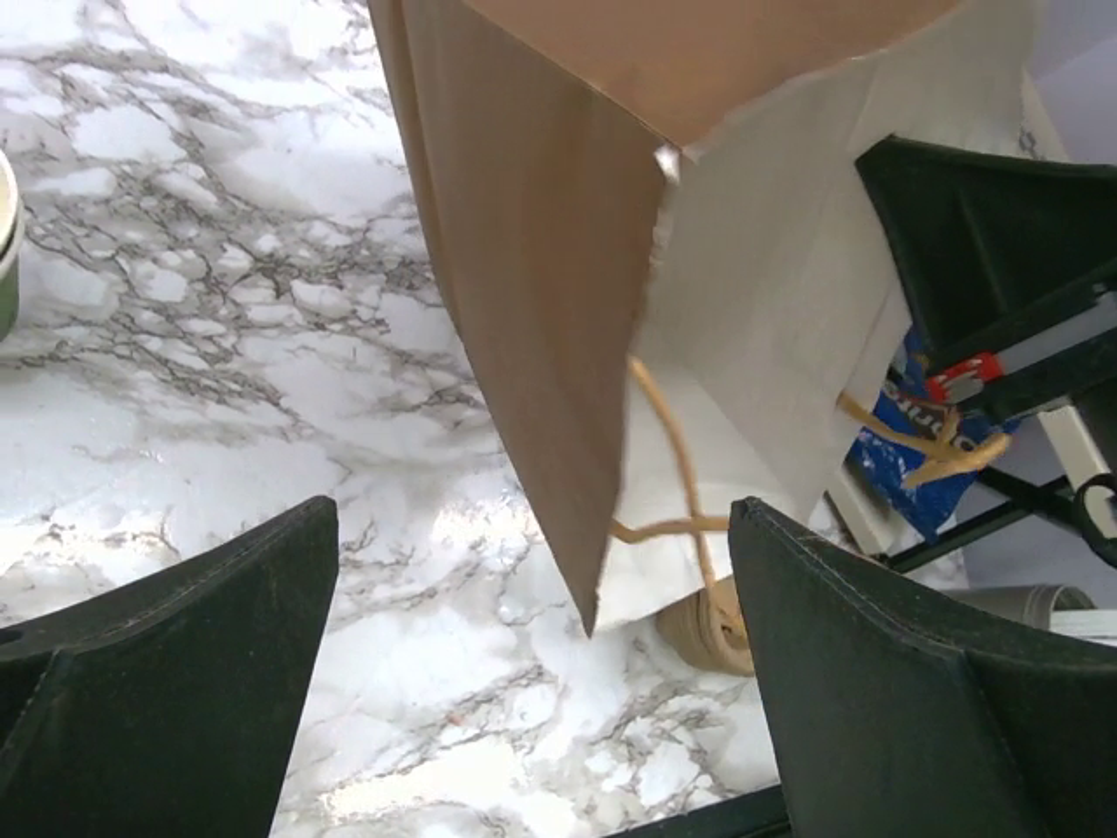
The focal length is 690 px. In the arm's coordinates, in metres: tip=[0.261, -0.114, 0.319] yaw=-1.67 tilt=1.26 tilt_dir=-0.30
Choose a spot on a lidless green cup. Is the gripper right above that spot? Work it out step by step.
Lidless green cup: pixel (9, 192)
Where the gripper would land: (274, 603)
Gap right in the image ≈ -0.140 m
Gap up in the image ≈ 0.145 m
Image right, in the arm's axes = (cos(yaw), sin(yaw)) = (cos(-1.67), sin(-1.67)) = (-0.099, -0.995)
Image up, in the arm's axes = (-sin(yaw), cos(yaw)) = (0.995, -0.099)
Move = gap right × image right + gap up × image up = -0.140 × (-0.099, -0.995) + 0.145 × (0.995, -0.099) = (0.158, 0.125) m
Target = tip + move = (0.261, -0.114) + (0.158, 0.125) = (0.419, 0.011) m
Distance to move = √(0.158² + 0.125²) = 0.201 m
Lined up (within 0.02 m)? 0.201 ≥ 0.02, so no
